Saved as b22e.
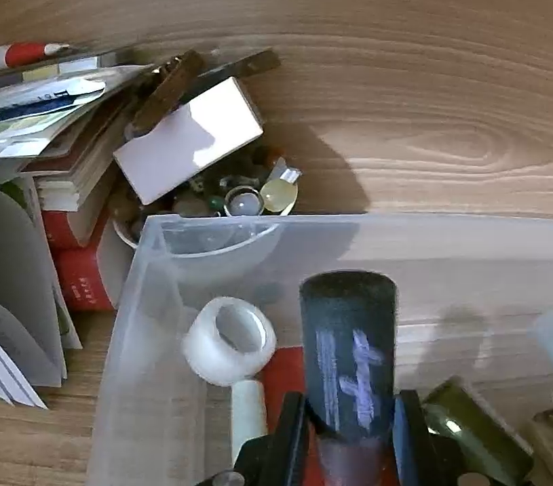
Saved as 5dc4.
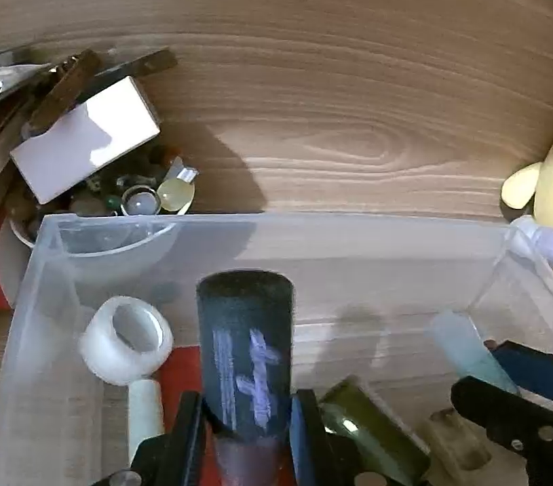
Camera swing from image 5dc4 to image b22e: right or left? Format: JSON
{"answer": "left"}
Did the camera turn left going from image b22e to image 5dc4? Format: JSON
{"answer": "no"}
